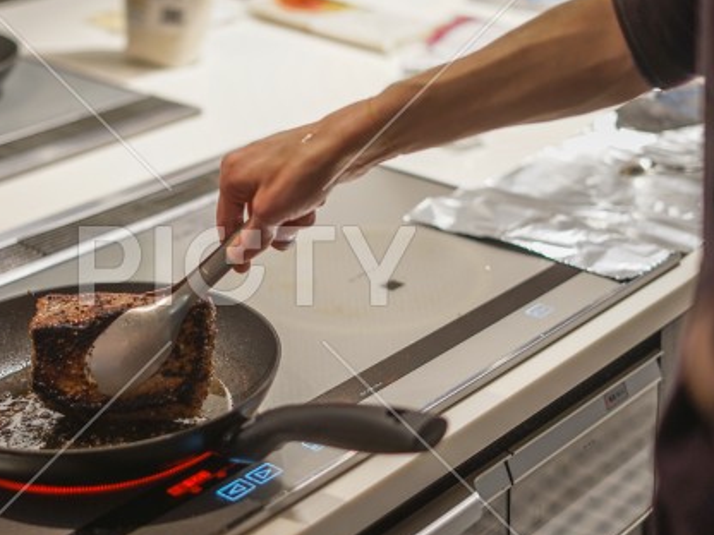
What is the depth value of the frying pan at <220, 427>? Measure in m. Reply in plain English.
Approximately 1.53m.
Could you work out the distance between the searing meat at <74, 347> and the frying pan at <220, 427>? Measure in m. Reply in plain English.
Around 0.13m, point to point.
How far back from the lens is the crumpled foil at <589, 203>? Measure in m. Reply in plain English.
The crumpled foil at <589, 203> sits about 1.98m away.
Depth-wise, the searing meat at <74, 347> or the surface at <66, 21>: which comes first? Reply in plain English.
The searing meat at <74, 347> is closer to the camera.
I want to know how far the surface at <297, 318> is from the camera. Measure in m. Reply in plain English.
About 1.78m.
